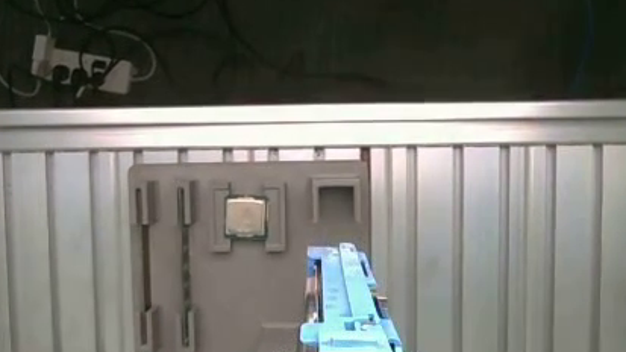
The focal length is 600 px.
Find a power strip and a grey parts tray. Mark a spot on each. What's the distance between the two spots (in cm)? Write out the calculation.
Power strip: pixel (55, 64), depth ≈ 134.0 cm
Grey parts tray: pixel (223, 232), depth ≈ 50.9 cm
Difference across the image ≈ 56.3 cm
Depth difference = 134.0 − 50.9 = 83.1 cm
Total distance = √(difference across the image² + depth difference²) = √(56.3² + 83.1²) = 100.4 cm
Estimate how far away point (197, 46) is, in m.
1.339
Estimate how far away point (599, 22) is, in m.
1.298
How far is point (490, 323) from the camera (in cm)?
52.1
